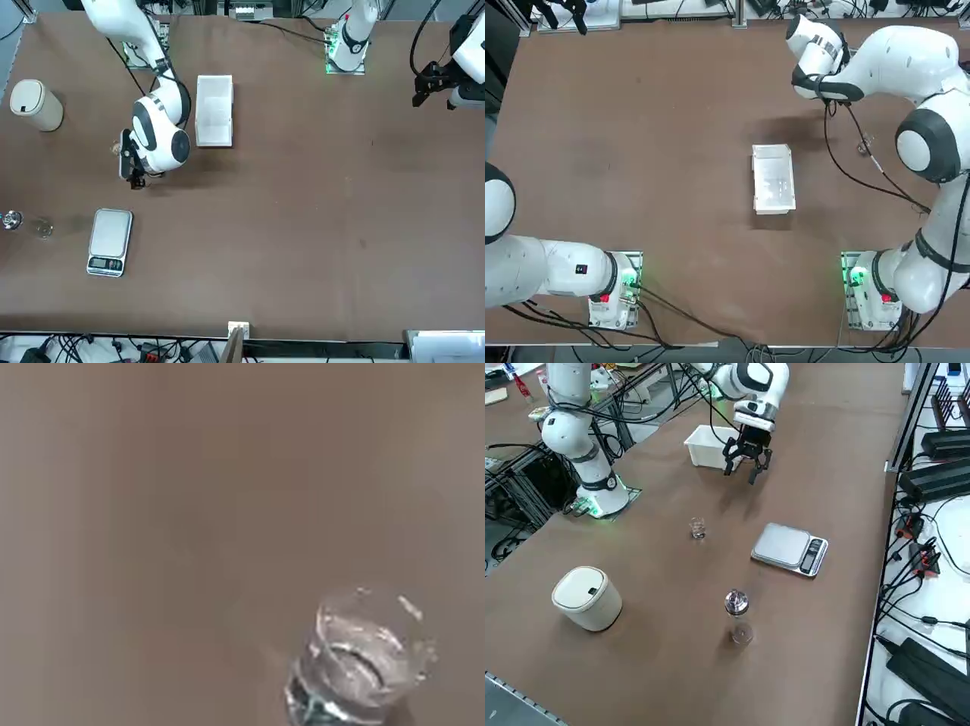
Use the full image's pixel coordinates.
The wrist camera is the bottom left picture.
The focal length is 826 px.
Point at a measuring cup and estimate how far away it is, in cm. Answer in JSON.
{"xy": [362, 669], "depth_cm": 33.4}
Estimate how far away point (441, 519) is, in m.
0.467
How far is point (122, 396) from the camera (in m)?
0.481
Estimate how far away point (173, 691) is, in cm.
36.0
